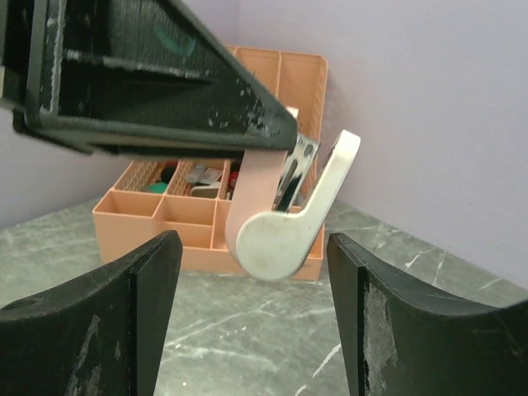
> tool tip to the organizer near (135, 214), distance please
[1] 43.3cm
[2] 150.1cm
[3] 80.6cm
1
